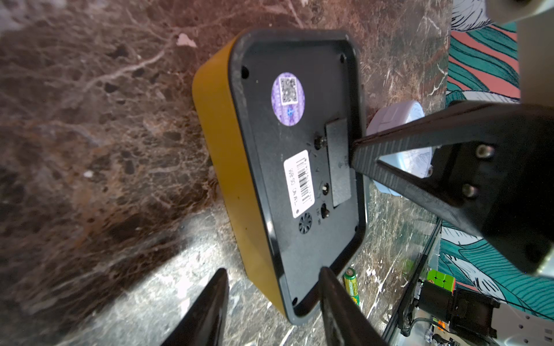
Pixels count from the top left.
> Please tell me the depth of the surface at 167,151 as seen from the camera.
95 mm.
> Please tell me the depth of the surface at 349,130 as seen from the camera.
131 mm.
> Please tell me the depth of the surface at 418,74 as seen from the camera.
340 mm.
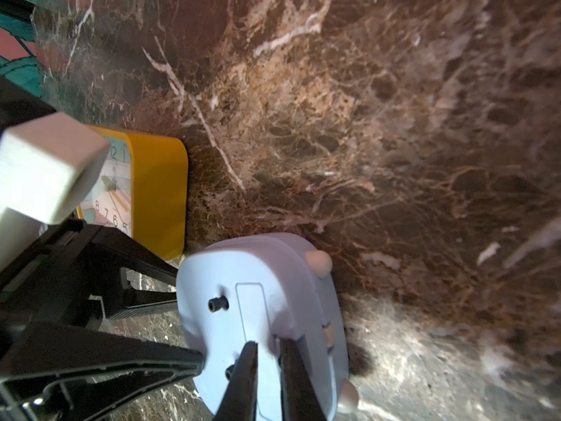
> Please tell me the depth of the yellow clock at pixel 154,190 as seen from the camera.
166 mm.
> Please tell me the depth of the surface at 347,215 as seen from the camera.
114 mm.
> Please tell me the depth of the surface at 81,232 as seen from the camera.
142 mm.
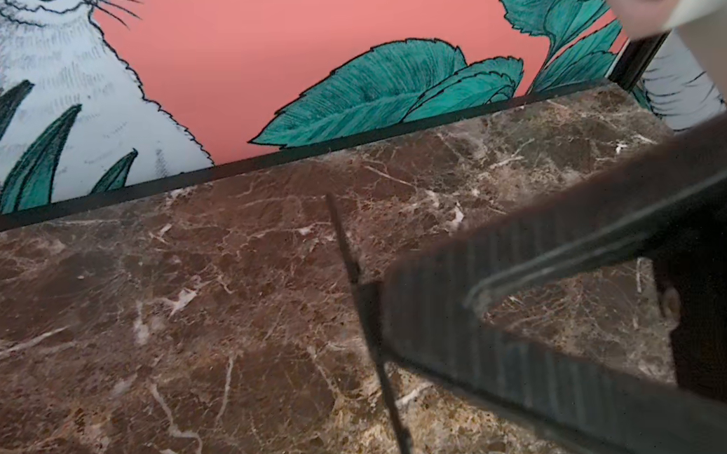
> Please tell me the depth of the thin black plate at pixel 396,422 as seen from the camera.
263 mm.
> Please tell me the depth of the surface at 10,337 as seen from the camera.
261 mm.
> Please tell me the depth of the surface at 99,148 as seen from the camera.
349 mm.
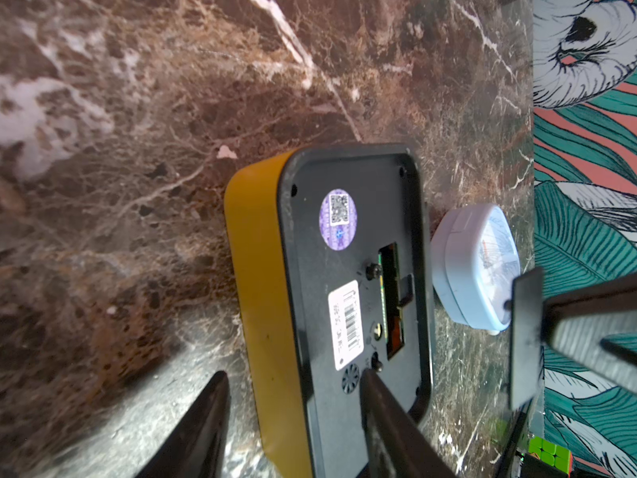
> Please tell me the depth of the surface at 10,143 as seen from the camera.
66 mm.
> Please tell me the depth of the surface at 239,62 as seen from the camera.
115 mm.
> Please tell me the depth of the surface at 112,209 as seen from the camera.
84 mm.
